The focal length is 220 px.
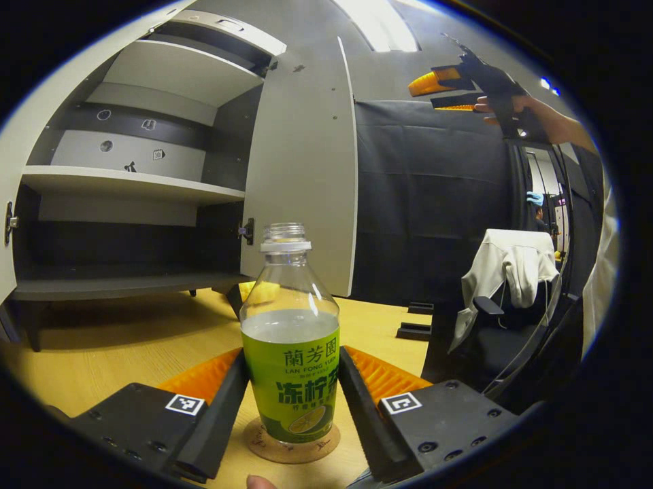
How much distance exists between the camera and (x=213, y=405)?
2.28 inches

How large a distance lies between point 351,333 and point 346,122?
497 mm

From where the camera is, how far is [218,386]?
0.241 feet

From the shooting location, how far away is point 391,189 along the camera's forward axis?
3.900 feet

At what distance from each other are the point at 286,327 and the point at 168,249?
609mm

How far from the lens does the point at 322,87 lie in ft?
1.17

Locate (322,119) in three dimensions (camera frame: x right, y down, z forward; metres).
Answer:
(0.003, -0.275, 0.358)

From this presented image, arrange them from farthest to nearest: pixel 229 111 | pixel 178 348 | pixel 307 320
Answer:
pixel 229 111, pixel 178 348, pixel 307 320

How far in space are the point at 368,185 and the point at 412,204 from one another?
28.7 cm

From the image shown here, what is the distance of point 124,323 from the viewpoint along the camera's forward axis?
0.950ft

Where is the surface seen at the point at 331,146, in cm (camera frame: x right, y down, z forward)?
(1.5, -19.7, 35.1)

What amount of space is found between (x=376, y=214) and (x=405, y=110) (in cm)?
86.6

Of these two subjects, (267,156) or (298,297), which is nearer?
(298,297)

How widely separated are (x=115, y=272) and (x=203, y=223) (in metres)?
0.31

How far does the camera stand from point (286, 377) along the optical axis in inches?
3.59

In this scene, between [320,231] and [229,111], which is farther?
[229,111]

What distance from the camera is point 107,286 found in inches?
7.86

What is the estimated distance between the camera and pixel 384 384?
8.3 centimetres

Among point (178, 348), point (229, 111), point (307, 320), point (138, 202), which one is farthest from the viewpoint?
point (229, 111)

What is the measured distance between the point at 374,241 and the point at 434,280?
0.44m

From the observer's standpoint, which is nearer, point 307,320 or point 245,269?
point 307,320

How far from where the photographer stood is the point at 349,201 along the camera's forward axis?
1.115 feet

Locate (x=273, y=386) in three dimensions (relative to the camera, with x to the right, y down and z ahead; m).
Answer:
(-0.025, 0.088, 0.092)
